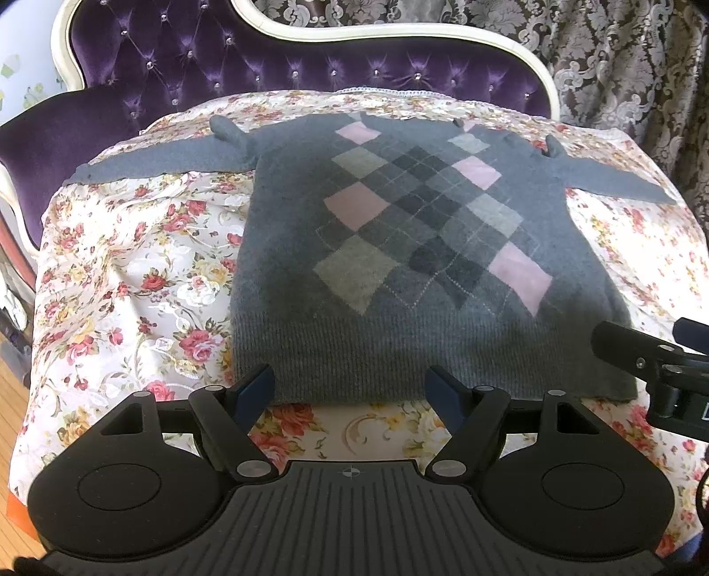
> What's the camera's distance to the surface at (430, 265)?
24.5cm.
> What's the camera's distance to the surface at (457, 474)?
5.8cm.
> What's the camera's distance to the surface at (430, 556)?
3.8cm.
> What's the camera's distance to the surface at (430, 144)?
42.3cm.
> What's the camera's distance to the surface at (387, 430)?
17.7cm.
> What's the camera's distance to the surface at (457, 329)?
20.8cm.
